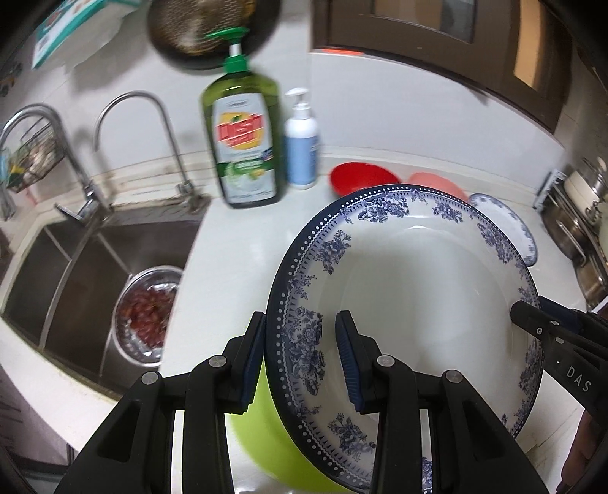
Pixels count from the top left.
Weighing pixel (442, 287) against pixel (439, 129) for camera distance, the nearer is pixel (442, 287).
Relative to the camera, pixel (475, 120) sits at a depth of 32.0 cm.
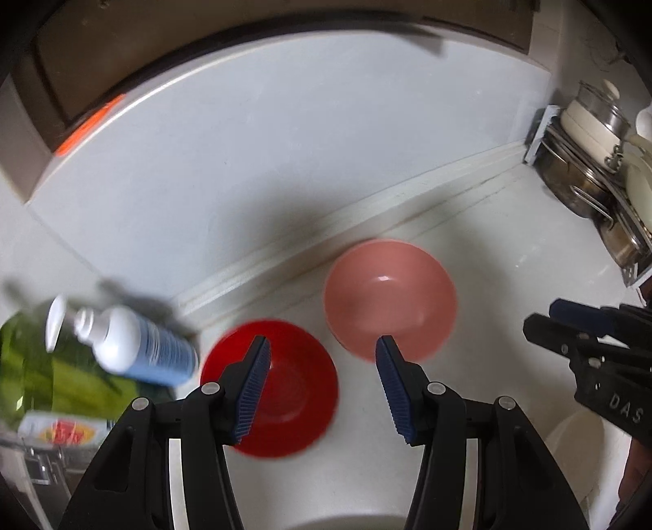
Weighing pixel (140, 356) against pixel (432, 109) for camera distance, the nearer is pixel (140, 356).
Relative to the camera, pixel (337, 460) sits at a depth of 20.1 cm.
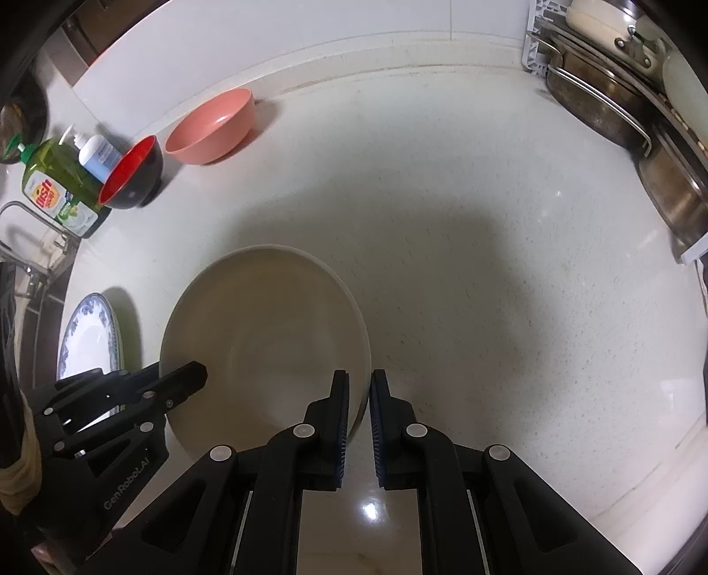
Weighing pixel (384, 444) against pixel (305, 496) for camera distance, the nearer is pixel (384, 444).
Relative to the camera, pixel (307, 523) sits at a depth of 13.7 cm.
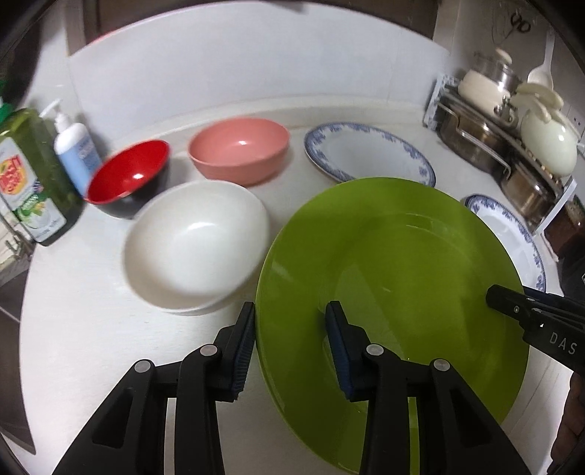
Weighing pixel (206, 312) against pixel (165, 187) for camera distance, the nearer is pixel (206, 312).
Relative to the camera, pixel (194, 338) sits at a depth of 16.5 cm.
